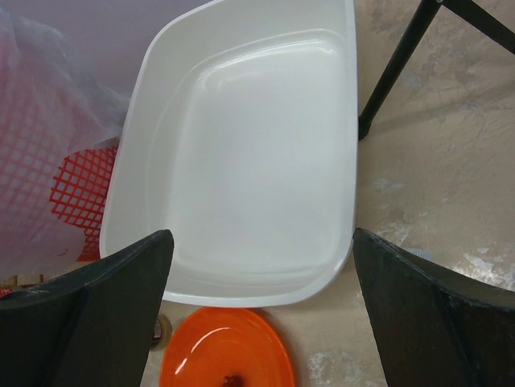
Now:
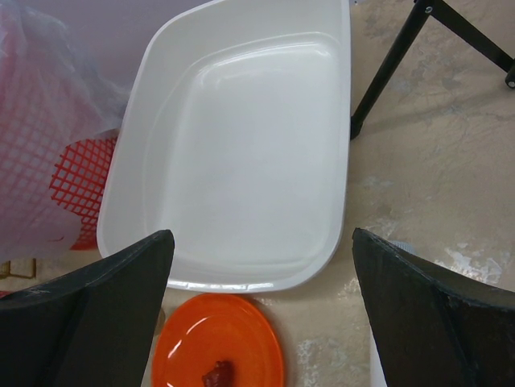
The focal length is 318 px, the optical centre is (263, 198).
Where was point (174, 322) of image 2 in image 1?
[180, 335]
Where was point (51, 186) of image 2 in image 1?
[50, 199]
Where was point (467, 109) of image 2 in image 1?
[484, 103]
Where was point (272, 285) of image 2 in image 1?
[281, 296]
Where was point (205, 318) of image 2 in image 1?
[212, 332]
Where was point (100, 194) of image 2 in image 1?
[102, 205]
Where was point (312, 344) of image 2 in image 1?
[324, 358]
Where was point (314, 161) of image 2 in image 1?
[321, 164]
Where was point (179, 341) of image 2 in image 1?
[187, 355]
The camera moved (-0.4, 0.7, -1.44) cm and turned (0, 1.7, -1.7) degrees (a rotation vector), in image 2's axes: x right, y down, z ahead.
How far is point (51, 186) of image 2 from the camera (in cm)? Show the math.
Match in image 1: (50, 199)
Lens distortion: small
Without the rotation = (50, 199) rotated by (0, -1.7, 1.7) degrees = (36, 192)
Disparity in x = 36 - 51 = -15 px
Pixels from centre = 36 - 263 = -227 px
Depth = (focal length · move right - pixels from centre · move ahead) / disparity = (318 · (-0.4) - (-227) · (-1.44)) / (-15) = (-127.2 - 326.88) / (-15) = -454.08 / (-15) = 30.3 cm
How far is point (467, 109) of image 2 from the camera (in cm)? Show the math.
Match in image 1: (484, 103)
Lens distortion: small
Without the rotation = (484, 103) rotated by (0, -1.7, 1.7) degrees = (473, 111)
Disparity in x = 473 - 467 = 6 px, too small to triangulate
Depth by eye ≈ 32.4 cm
